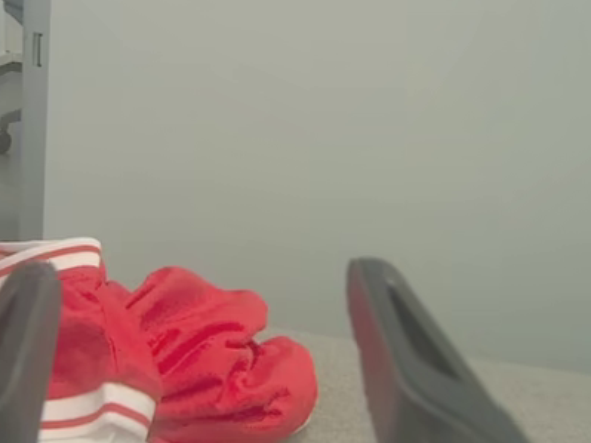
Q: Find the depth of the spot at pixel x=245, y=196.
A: I'd estimate 784 millimetres.
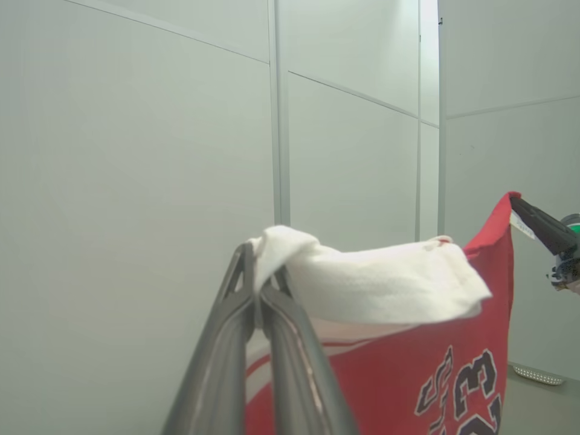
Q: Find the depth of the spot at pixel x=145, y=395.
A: I'd estimate 624 millimetres.
